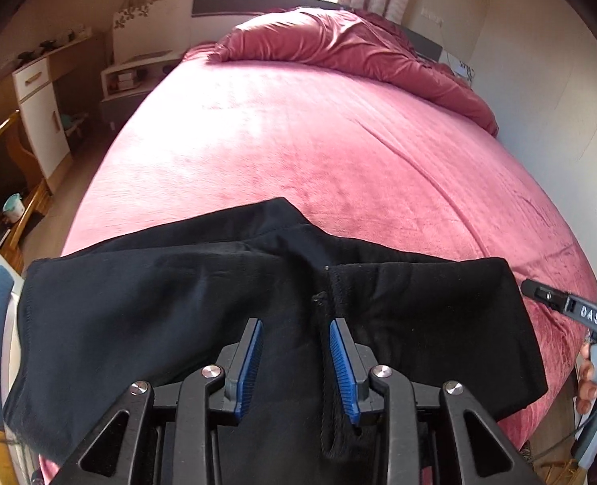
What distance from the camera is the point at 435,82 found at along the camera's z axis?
2.958ft

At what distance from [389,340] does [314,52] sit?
1.053 meters

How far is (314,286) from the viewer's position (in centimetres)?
20.4

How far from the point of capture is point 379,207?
31.4 cm

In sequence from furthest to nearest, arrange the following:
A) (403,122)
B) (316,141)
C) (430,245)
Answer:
(403,122) > (316,141) > (430,245)

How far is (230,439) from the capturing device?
0.426ft

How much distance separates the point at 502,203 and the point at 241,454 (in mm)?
673

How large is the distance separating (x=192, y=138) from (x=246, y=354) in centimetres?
38.4

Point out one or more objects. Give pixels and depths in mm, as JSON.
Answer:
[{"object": "bed", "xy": [321, 147], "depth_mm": 383}]

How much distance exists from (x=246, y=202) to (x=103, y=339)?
21.1cm

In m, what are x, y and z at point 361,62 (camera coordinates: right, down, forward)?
(0.273, -0.784, 0.835)

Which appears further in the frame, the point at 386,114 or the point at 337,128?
the point at 386,114

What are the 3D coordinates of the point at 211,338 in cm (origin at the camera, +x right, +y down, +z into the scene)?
(-6.6, 7.2, 16.8)

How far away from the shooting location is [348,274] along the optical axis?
0.630ft

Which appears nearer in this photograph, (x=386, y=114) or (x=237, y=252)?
(x=237, y=252)

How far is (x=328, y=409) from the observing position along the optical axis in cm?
15.0

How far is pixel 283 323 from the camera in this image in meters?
0.186

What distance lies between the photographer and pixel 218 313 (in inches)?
6.98
